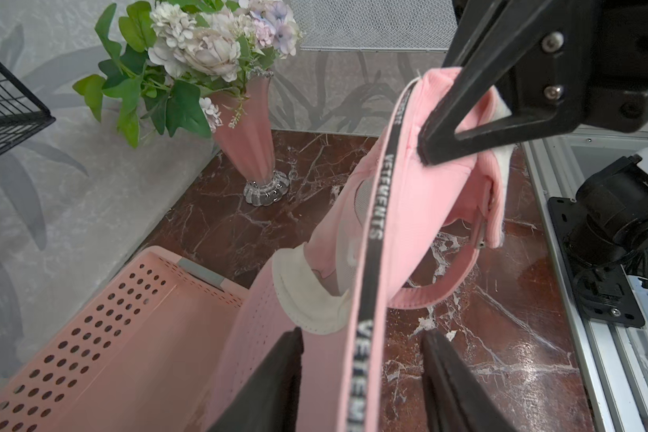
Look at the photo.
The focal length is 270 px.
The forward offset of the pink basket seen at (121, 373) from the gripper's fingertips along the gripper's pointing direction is 15 centimetres.
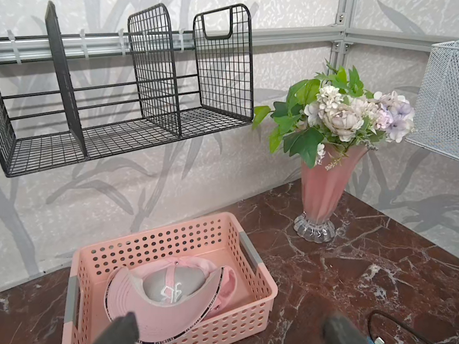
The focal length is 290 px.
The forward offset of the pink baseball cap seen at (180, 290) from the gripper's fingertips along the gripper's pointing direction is 28 centimetres.
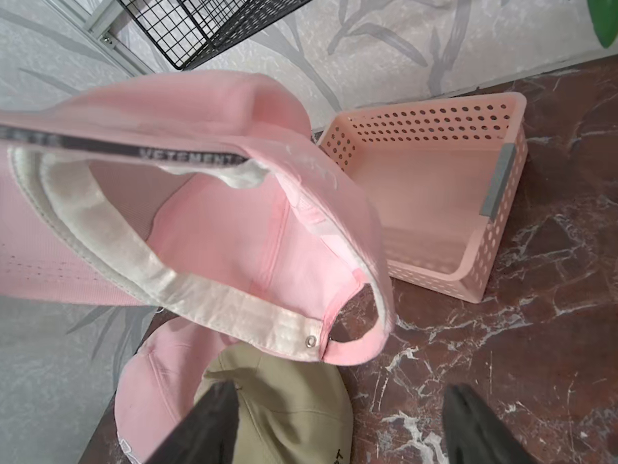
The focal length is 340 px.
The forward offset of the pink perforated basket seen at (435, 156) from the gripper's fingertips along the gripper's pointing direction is 41 centimetres.
